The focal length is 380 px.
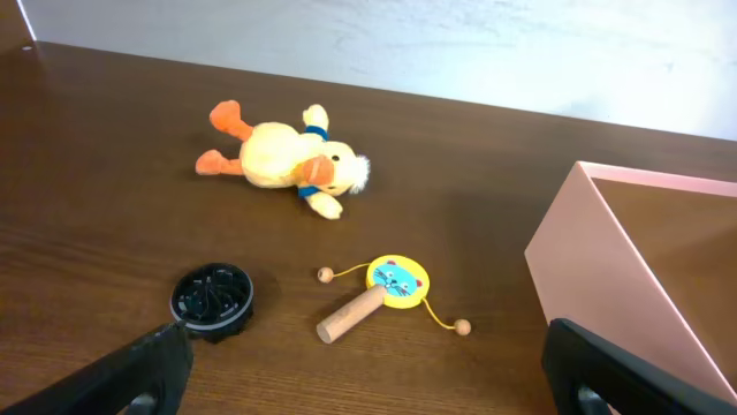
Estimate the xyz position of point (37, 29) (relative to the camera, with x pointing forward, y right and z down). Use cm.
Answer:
(57.7, -51.7, -27.8)

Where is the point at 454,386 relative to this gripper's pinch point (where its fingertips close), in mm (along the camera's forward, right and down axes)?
(145, 55, 81)

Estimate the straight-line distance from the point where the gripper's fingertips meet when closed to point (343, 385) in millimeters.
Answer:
157

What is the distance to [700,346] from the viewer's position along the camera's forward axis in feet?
0.538

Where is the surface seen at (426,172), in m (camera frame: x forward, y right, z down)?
(0.428, 0.065, -0.041)

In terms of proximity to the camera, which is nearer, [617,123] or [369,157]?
[369,157]

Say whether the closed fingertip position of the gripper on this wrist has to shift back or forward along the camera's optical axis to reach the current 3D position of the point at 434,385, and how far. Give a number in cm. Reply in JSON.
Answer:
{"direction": "forward", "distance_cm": 14.4}

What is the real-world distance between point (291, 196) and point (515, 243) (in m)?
0.219

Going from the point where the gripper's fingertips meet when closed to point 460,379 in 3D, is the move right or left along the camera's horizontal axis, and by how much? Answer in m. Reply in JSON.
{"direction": "right", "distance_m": 0.060}

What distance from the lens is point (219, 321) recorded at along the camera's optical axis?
0.233m

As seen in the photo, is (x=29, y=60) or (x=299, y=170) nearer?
(x=299, y=170)

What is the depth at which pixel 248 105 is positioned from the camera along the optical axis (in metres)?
0.501

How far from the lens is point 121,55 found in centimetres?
57.7

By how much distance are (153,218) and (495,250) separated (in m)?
0.305

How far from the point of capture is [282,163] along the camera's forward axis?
336 millimetres

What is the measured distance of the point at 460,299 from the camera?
29.5 cm

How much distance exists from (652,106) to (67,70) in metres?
0.875

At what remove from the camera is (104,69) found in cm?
53.1

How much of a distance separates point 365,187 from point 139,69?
411mm

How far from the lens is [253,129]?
344mm

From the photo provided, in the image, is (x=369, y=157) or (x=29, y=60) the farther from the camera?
(x=29, y=60)

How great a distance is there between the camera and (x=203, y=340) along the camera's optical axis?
0.242 meters

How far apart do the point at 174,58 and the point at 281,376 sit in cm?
55.8

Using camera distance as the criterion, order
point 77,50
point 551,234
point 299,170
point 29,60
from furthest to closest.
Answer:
point 77,50, point 29,60, point 299,170, point 551,234

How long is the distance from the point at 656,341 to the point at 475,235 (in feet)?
0.591

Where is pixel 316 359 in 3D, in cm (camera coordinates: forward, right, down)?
(24.3, -3.5, 9.8)

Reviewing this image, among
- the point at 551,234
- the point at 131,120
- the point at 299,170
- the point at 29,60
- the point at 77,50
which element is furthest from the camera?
the point at 77,50
